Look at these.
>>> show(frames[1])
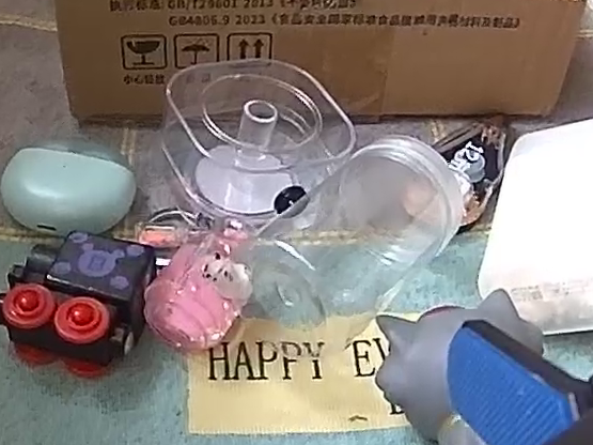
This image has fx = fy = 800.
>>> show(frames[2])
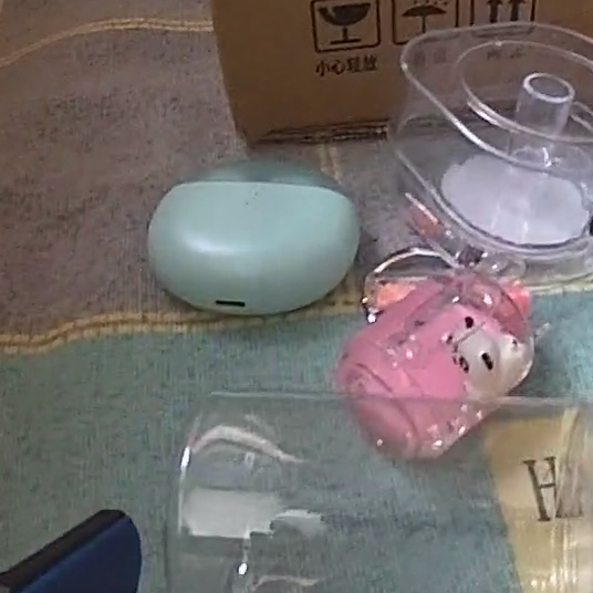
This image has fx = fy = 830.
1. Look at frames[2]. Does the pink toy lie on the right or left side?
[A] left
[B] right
B
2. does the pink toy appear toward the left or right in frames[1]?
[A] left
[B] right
A
